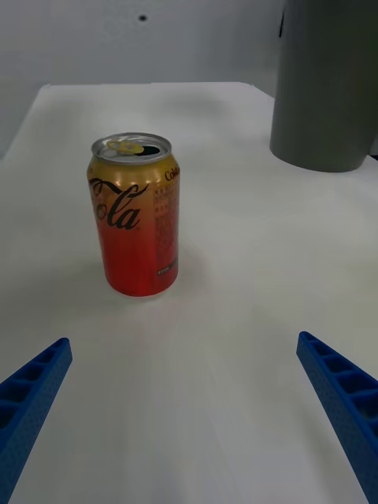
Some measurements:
Question: How long is it, the can? (Unit: m) No need to be exact. Tell me briefly.
Answer: 0.13 m, roughly.

Question: Width of the can please. (Unit: m) No need to be exact. Tell me briefly.
Answer: Roughly 0.06 m.

